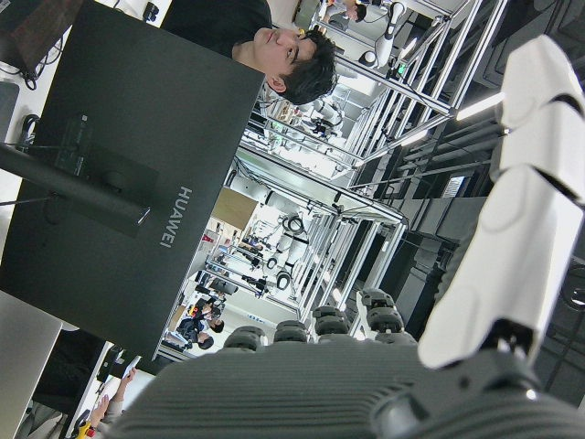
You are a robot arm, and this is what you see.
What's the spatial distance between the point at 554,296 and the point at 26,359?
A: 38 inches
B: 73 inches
A: 38 inches
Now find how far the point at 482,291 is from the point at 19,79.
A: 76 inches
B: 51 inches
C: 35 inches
C: 35 inches
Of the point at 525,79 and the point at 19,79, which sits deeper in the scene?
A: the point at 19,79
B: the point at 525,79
A: the point at 19,79
